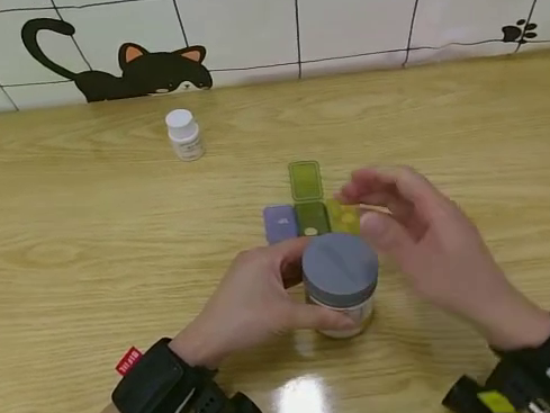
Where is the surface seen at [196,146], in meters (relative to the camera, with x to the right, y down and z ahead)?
(-0.083, -0.071, 0.557)

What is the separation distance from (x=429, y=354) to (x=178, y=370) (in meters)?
0.203

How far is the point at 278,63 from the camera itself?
0.598 metres

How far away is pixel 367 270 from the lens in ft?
1.222

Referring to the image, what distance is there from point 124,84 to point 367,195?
36.3cm

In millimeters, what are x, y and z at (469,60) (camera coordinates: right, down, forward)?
(221, -186, 617)

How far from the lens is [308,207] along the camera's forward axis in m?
0.507

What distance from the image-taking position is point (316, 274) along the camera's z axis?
37.4 cm

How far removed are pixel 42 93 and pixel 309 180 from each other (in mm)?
366

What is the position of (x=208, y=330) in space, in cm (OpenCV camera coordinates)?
(-4.6, 9.3, 37.4)

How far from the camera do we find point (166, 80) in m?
0.604

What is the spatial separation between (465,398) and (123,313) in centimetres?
27.8

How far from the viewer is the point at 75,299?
0.486 metres

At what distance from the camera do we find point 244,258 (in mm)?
396

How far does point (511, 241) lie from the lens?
489 millimetres

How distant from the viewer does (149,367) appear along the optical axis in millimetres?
356
